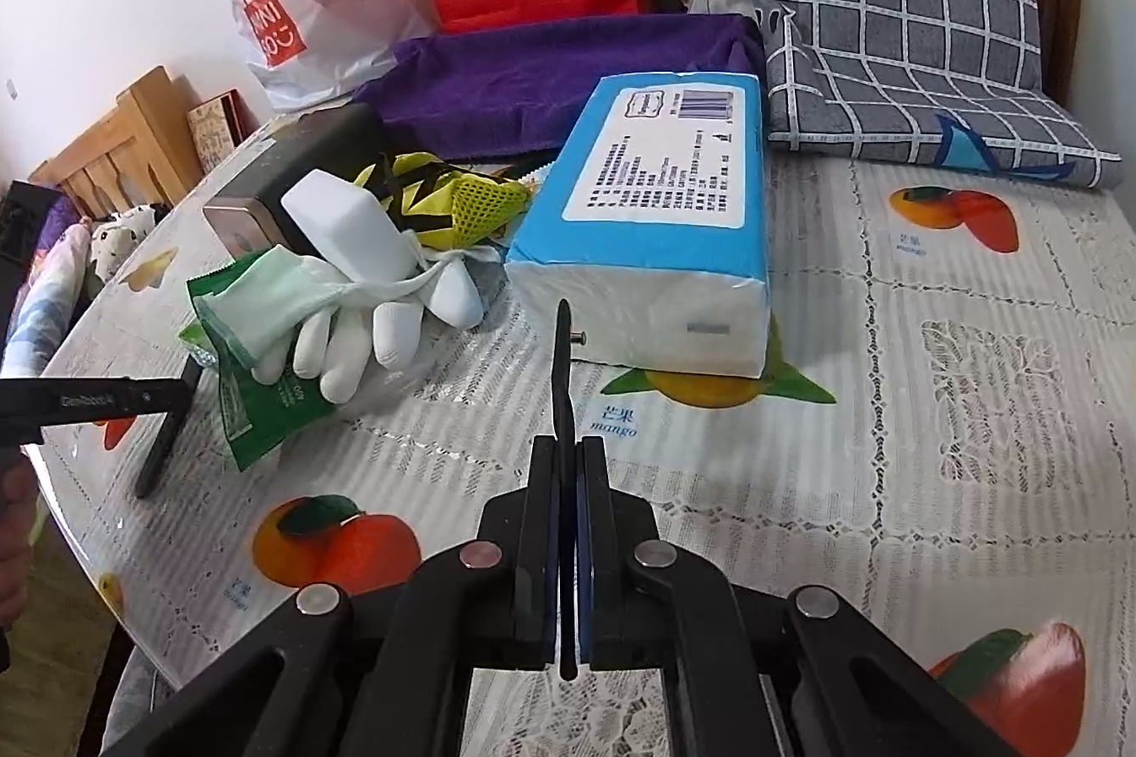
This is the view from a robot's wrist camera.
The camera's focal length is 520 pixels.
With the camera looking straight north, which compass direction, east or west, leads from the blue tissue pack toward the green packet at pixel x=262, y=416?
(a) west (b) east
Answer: (a) west
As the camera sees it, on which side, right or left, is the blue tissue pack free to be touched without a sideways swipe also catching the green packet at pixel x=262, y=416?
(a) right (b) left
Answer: (a) right
